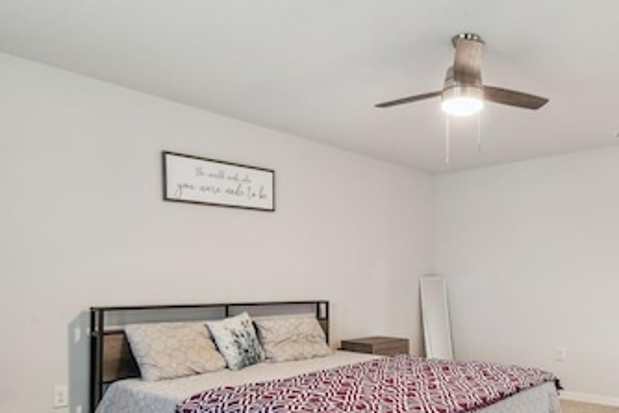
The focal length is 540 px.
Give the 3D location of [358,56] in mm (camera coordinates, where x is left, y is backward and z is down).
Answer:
(-299, -3260, -846)

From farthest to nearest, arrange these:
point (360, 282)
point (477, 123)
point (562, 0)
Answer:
point (360, 282) → point (477, 123) → point (562, 0)

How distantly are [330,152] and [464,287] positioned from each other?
7.34 ft

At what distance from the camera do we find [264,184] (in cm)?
468

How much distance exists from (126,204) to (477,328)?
393 cm

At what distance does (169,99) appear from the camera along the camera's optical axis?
164 inches

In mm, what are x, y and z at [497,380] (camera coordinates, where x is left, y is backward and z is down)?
(-1107, -2977, 1023)

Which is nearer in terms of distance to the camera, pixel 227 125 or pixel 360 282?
pixel 227 125

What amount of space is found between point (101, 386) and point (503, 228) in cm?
421

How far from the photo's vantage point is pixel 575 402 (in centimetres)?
478

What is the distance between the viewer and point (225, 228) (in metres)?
4.39

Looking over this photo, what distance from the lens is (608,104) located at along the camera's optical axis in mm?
3878

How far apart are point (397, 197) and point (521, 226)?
4.50ft

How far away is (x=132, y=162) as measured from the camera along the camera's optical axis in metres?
3.94

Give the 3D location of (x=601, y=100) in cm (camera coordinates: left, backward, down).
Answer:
(-210, -381, -75)

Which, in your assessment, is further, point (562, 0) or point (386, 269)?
point (386, 269)

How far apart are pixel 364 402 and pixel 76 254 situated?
85.8 inches

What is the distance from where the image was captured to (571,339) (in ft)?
16.6

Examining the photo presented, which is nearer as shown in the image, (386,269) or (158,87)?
(158,87)

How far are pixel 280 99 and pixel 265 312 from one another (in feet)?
5.76

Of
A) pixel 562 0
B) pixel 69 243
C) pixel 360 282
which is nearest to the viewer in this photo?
pixel 562 0

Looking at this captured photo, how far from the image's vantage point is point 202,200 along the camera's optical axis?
425 cm

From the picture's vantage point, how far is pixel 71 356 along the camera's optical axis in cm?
352
